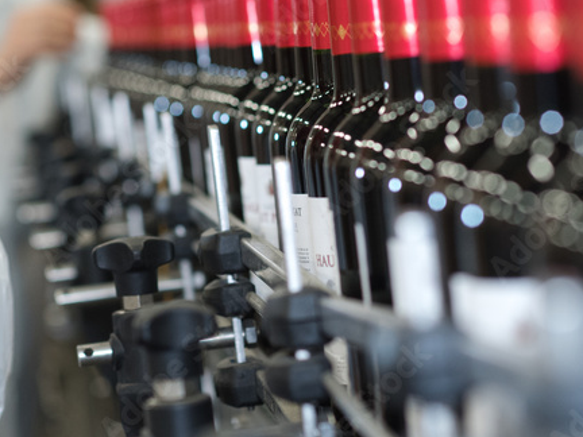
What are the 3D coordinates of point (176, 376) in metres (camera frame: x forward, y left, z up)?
(0.73, 0.07, -0.10)

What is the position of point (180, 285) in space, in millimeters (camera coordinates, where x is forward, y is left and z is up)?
(1295, 122, -73)

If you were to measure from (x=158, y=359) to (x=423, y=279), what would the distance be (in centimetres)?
17

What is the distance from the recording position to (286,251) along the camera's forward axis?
0.75 m

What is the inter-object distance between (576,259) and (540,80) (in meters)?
0.13

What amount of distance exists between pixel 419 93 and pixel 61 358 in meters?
3.23

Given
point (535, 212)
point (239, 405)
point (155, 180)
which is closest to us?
point (535, 212)

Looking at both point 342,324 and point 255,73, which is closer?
point 342,324

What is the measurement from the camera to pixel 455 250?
740 mm

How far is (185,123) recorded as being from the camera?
4.89ft

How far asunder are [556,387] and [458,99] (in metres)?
0.31

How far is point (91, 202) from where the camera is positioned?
5.00 ft

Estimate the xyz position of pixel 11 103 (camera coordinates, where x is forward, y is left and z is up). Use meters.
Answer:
(2.72, 0.65, 0.27)

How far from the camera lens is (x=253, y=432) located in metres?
0.64

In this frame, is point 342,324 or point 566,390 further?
point 342,324

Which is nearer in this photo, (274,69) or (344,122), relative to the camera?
(344,122)

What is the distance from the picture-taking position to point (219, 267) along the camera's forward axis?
0.92 m

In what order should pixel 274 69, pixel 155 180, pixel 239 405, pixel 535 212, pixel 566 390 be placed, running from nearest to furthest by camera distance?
1. pixel 566 390
2. pixel 535 212
3. pixel 239 405
4. pixel 274 69
5. pixel 155 180

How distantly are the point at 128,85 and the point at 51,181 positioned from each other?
203 mm

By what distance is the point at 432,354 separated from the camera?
1.98 feet

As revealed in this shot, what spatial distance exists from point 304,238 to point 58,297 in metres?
0.44

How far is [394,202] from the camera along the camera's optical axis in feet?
2.69

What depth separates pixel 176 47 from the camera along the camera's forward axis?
181cm
